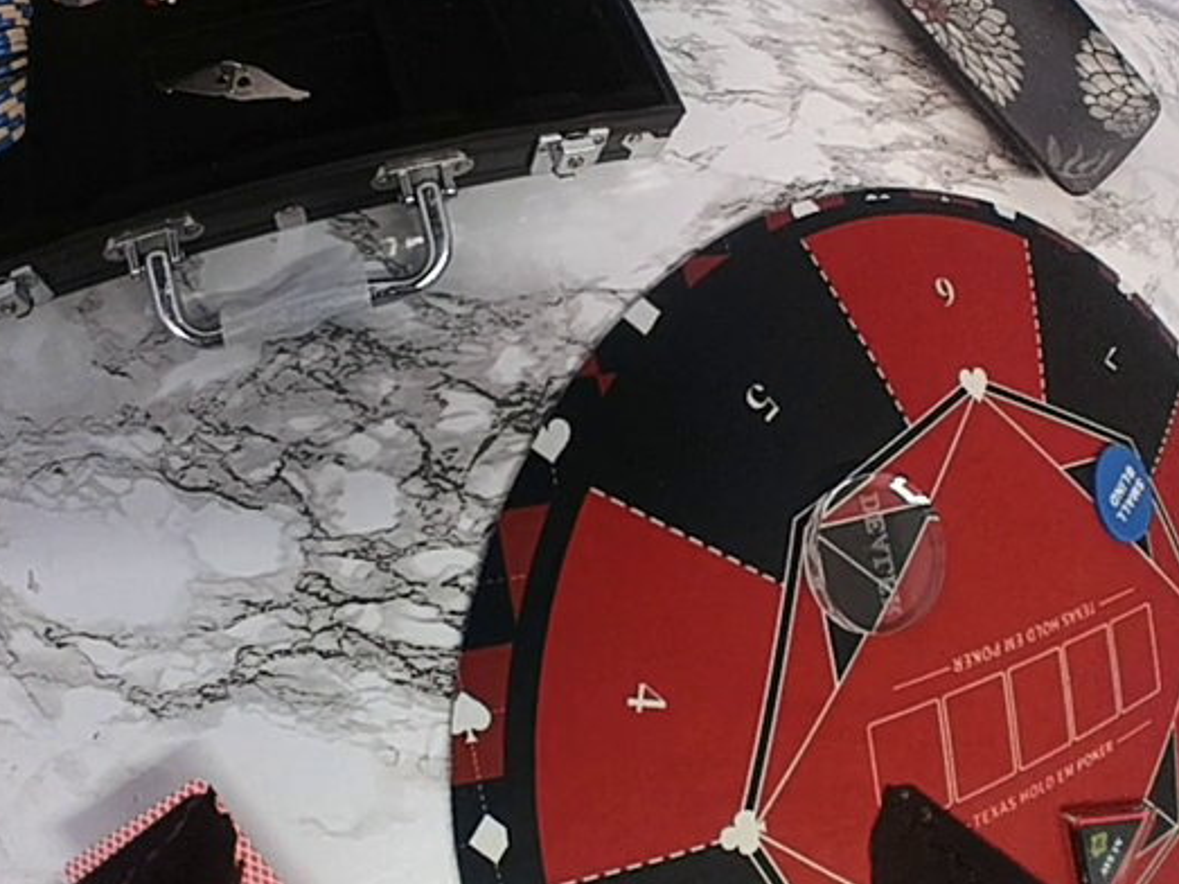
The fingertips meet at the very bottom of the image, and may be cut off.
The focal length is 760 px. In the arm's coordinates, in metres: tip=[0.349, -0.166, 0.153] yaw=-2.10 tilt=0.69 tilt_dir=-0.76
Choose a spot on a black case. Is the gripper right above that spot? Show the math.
Black case: pixel (526, 73)
Where the gripper would land: (468, 722)
Offset right in the image ≈ 0.015 m
Offset up in the image ≈ 0.229 m
Image right, in the arm's axes = (cos(yaw), sin(yaw)) = (cos(-2.10), sin(-2.10)) = (-0.505, -0.863)
Image up, in the arm's axes = (-sin(yaw), cos(yaw)) = (0.863, -0.505)
Move = offset right × image right + offset up × image up = 0.015 × (-0.505, -0.863) + 0.229 × (0.863, -0.505) = (0.190, -0.129) m
New position = tip + move = (0.349, -0.166) + (0.190, -0.129) = (0.539, -0.295) m
Distance to move = √(0.190² + (-0.129)²) = 0.230 m
Lined up (within 0.02 m)? 0.230 ≥ 0.02, so no
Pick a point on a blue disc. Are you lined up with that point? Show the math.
Blue disc: pixel (1123, 483)
Where the gripper would land: (468, 722)
Offset right in the image ≈ 0.314 m
Offset up in the image ≈ 0.079 m
Image right, in the arm's axes = (cos(yaw), sin(yaw)) = (cos(-2.10), sin(-2.10)) = (-0.505, -0.863)
Image up, in the arm's axes = (-sin(yaw), cos(yaw)) = (0.863, -0.505)
Move = offset right × image right + offset up × image up = 0.314 × (-0.505, -0.863) + 0.079 × (0.863, -0.505) = (-0.090, -0.311) m
New position = tip + move = (0.349, -0.166) + (-0.090, -0.311) = (0.259, -0.477) m
Distance to move = √((-0.090)² + (-0.311)²) = 0.324 m
Lined up (within 0.02 m)? 0.324 ≥ 0.02, so no
